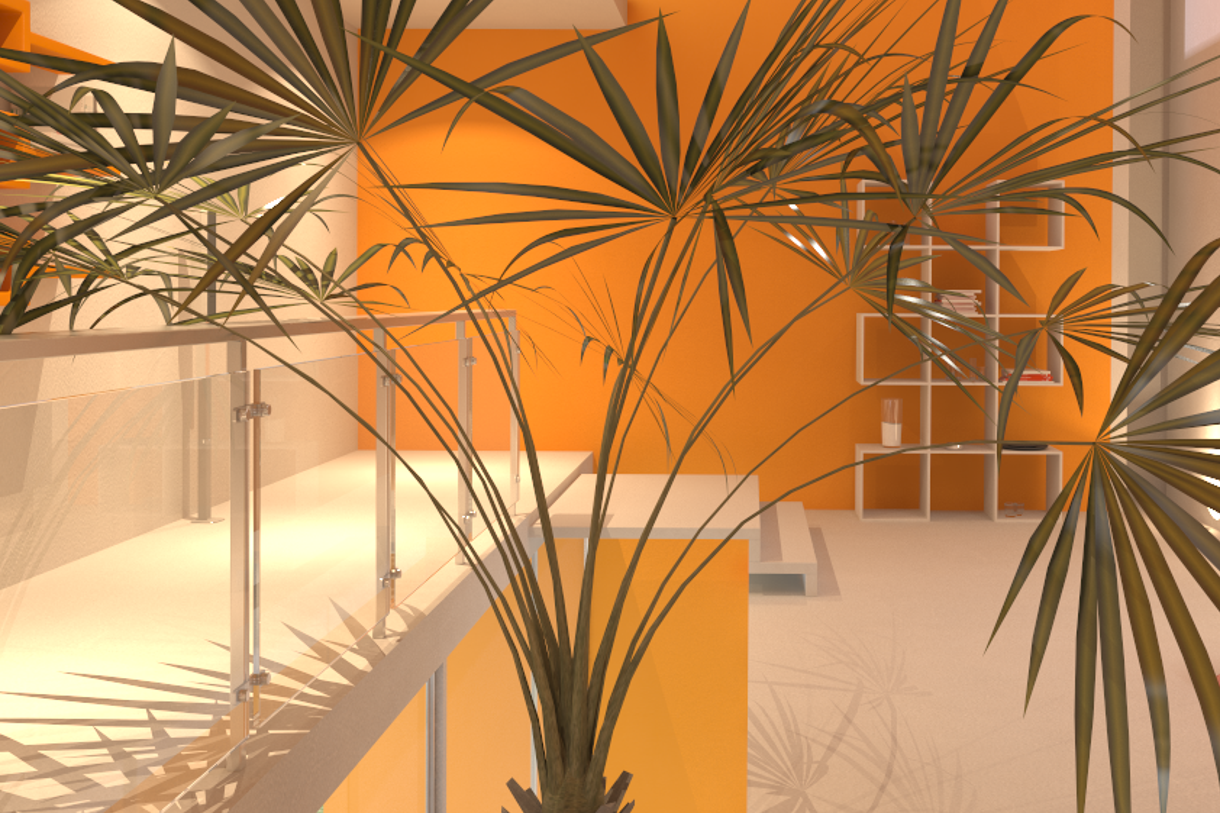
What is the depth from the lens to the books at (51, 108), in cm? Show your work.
Edges: (10, 122), (90, 112)
Actual span parallel to the image plane ≈ 26.4 cm
Span in the image = sqrt((90 - 10)^2 + (122 - 112)^2) = 81 px
Focal length ≈ 1280 px
Distance from the camera = focal length * actual span / span in the image = 1280 * 26.4 / 81 = 417.2 cm
